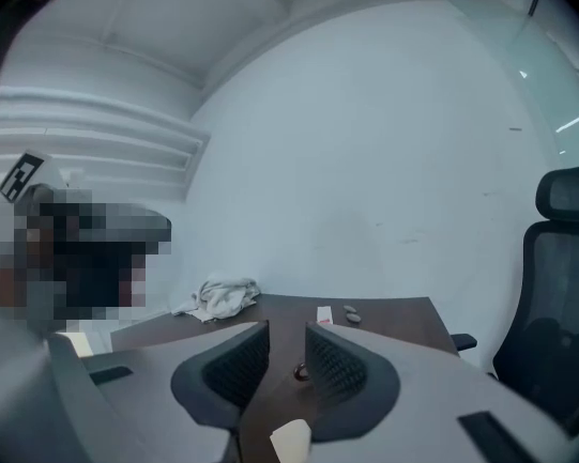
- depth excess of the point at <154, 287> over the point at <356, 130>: 460 millimetres
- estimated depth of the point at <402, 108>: 590 millimetres
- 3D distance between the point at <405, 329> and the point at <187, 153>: 2173 millimetres
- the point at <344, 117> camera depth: 736 millimetres
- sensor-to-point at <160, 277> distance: 1238 millimetres
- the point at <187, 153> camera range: 1502 millimetres
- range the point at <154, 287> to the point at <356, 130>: 1914 millimetres
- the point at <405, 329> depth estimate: 397 millimetres
